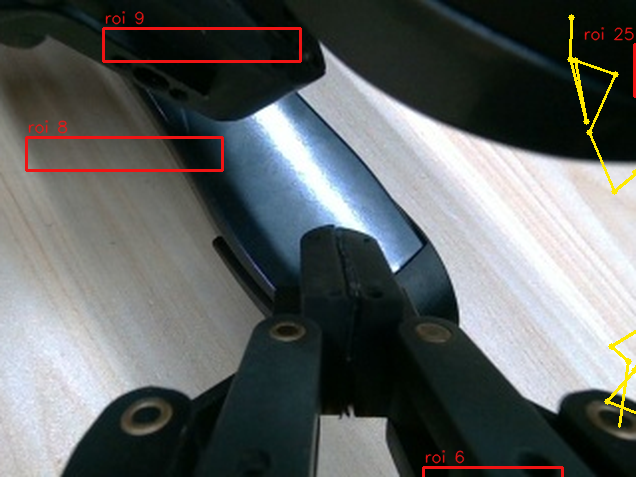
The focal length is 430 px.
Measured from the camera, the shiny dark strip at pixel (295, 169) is 125 mm away.
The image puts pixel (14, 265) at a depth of 118 mm.
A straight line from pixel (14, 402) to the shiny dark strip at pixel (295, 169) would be 96 mm long.
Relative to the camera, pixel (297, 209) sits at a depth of 120 mm.
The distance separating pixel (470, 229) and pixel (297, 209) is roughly 62 mm.
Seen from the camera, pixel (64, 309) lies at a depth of 116 mm.
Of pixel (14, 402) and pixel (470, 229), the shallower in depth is pixel (14, 402).
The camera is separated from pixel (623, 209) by 160 mm.
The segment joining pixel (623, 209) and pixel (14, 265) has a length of 201 mm.
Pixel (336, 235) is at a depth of 97 mm.
